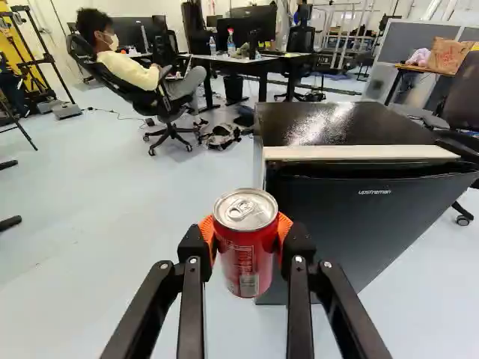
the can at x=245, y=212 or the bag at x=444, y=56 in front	The can
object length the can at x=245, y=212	11 cm
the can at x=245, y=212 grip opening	5 cm
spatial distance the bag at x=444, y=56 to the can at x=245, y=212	330 cm
